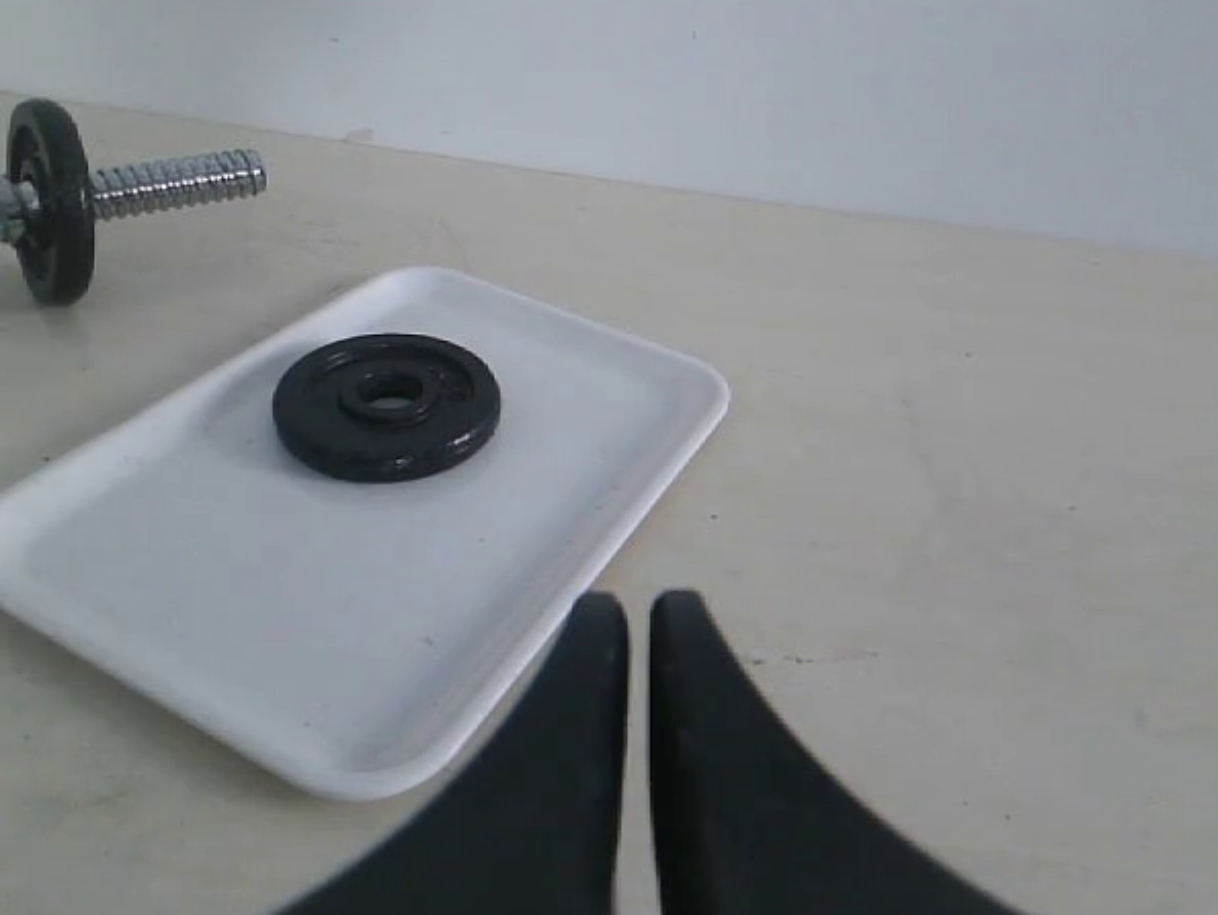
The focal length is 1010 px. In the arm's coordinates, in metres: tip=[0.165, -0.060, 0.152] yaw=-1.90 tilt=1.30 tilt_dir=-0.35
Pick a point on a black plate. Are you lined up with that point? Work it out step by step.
Black plate: at (386, 407)
Where the gripper would land, going straight down: below the image
Offset right in the image ~ -0.094 m
Offset up in the image ~ 0.272 m
Image right, in the arm's axes = (cos(yaw), sin(yaw)) = (cos(-1.90), sin(-1.90)) = (-0.323, -0.946)
Image up, in the arm's axes = (-sin(yaw), cos(yaw)) = (0.946, -0.323)
Move = offset right * image right + offset up * image up = -0.094 * (-0.323, -0.946) + 0.272 * (0.946, -0.323) = (0.288, 0.001) m
New position = tip + move = (0.165, -0.060) + (0.288, 0.001) = (0.453, -0.059) m
Length of the move = sqrt(0.288**2 + 0.001**2) = 0.288 m
Lined up (within 0.02 m)? 0.288 >= 0.02, so no
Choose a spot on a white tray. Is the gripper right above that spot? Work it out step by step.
White tray: at (185, 618)
Where the gripper would land, going straight down: below the image
Offset right in the image ~ -0.135 m
Offset up in the image ~ 0.150 m
Image right, in the arm's axes = (cos(yaw), sin(yaw)) = (cos(-1.90), sin(-1.90)) = (-0.323, -0.946)
Image up, in the arm's axes = (-sin(yaw), cos(yaw)) = (0.946, -0.323)
Move = offset right * image right + offset up * image up = -0.135 * (-0.323, -0.946) + 0.150 * (0.946, -0.323) = (0.186, 0.079) m
New position = tip + move = (0.165, -0.060) + (0.186, 0.079) = (0.351, 0.019) m
Length of the move = sqrt(0.186**2 + 0.079**2) = 0.202 m
Lined up (within 0.02 m)? 0.202 >= 0.02, so no
